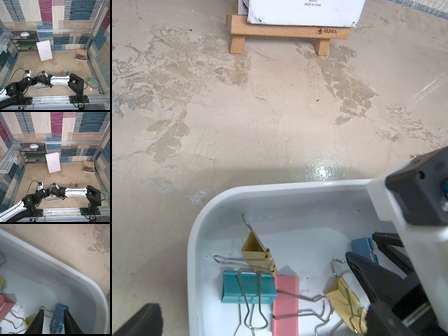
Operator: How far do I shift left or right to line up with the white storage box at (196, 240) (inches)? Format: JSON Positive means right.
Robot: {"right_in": -2.1}
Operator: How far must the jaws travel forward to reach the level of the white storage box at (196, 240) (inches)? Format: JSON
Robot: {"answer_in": 3.0}
